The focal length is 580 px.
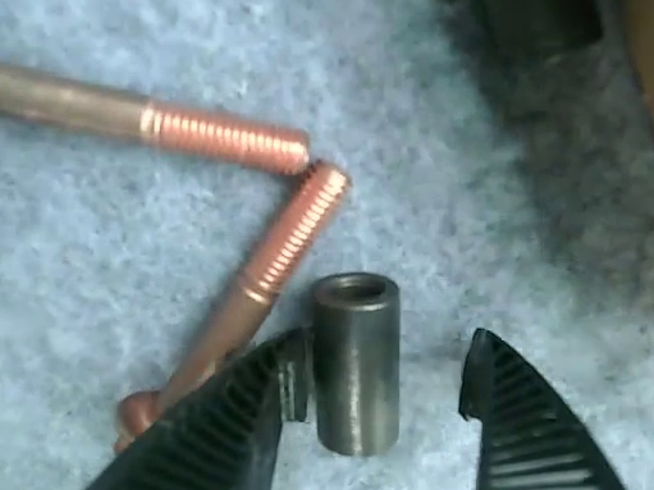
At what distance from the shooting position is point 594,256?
0.120 meters

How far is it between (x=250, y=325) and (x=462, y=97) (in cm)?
6.2

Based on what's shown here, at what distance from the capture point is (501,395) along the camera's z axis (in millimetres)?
99

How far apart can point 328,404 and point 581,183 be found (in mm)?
67

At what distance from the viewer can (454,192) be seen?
4.57 inches

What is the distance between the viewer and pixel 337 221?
11.8 cm

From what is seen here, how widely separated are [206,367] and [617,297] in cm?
8.9

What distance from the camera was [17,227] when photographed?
0.390 feet

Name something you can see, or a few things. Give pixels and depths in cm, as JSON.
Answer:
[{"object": "dark sleeve", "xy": [353, 367], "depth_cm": 10.7}]

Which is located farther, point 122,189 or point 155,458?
point 122,189

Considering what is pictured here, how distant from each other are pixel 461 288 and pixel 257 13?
0.068m

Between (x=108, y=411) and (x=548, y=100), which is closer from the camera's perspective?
(x=548, y=100)

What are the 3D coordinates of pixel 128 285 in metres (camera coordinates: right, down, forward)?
(-0.041, 0.008, 0.123)

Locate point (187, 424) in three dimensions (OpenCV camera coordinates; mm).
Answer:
(-22, 29, 95)

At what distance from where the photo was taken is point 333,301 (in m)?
0.108

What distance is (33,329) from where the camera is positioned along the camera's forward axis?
0.126 meters

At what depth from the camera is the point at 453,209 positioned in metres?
0.117

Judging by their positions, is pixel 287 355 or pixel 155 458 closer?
pixel 155 458
